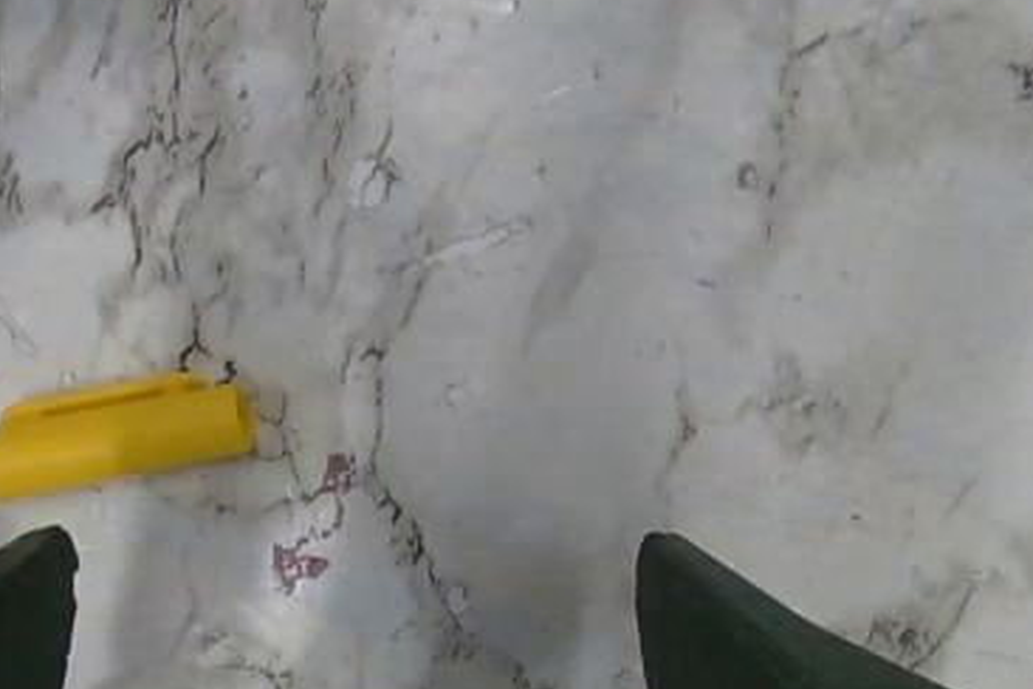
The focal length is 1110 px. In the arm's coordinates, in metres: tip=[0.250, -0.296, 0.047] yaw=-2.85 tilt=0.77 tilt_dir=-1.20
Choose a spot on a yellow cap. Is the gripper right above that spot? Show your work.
Yellow cap: at (165, 422)
Going straight down, the gripper lands at: (376, 519)
Gap right in the image: about -0.031 m
Gap up in the image: about 0.016 m
Image right, in the arm's axes = (cos(yaw), sin(yaw)) = (cos(-2.85), sin(-2.85)) = (-0.958, -0.287)
Image up, in the arm's axes = (-sin(yaw), cos(yaw)) = (0.287, -0.958)
Move = gap right * image right + gap up * image up = -0.031 * (-0.958, -0.287) + 0.016 * (0.287, -0.958) = (0.034, -0.006) m
Target = tip + move = (0.250, -0.296) + (0.034, -0.006) = (0.284, -0.302) m
Distance to move = sqrt(0.034^2 + (-0.006)^2) = 0.035 m
Lined up (within 0.02 m)? 0.035 >= 0.02, so no
